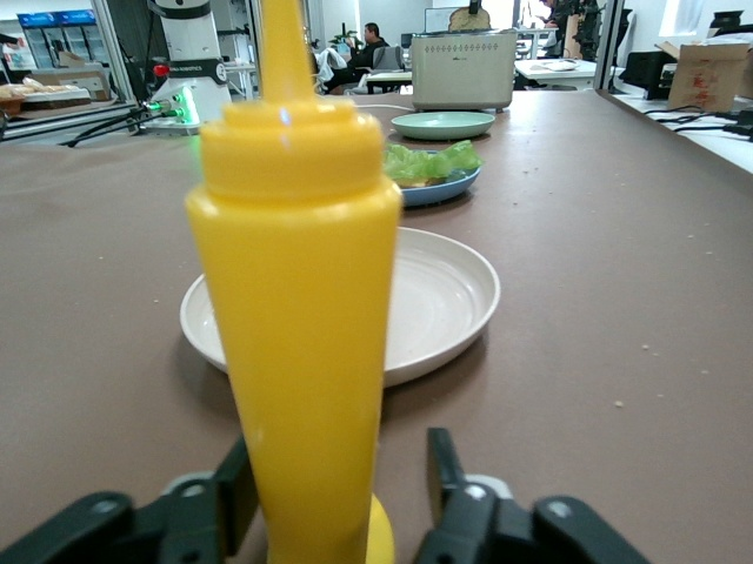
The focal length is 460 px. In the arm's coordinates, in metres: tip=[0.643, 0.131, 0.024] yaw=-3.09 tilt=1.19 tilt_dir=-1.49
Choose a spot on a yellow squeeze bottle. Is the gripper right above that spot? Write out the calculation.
Yellow squeeze bottle: at (294, 210)
Where the gripper would land: (357, 508)
Offset right in the picture ≈ 0.003 m
Offset up in the picture ≈ -0.047 m, after correcting for the viewing angle (in raw pixels, the point is above the landing spot)
Picture right, in the arm's axes = (cos(yaw), sin(yaw)) = (cos(-3.09), sin(-3.09)) = (-0.999, -0.052)
Picture up, in the arm's axes = (-sin(yaw), cos(yaw)) = (0.052, -0.999)
Move = offset right * picture right + offset up * picture up = 0.003 * (-0.999, -0.052) + (-0.047) * (0.052, -0.999) = (-0.005, 0.047) m
Target = tip + move = (0.643, 0.131) + (-0.005, 0.047) = (0.638, 0.178) m
Length of the move = sqrt((-0.005)^2 + 0.047^2) = 0.047 m
Lined up (within 0.02 m)? 0.047 >= 0.02, so no
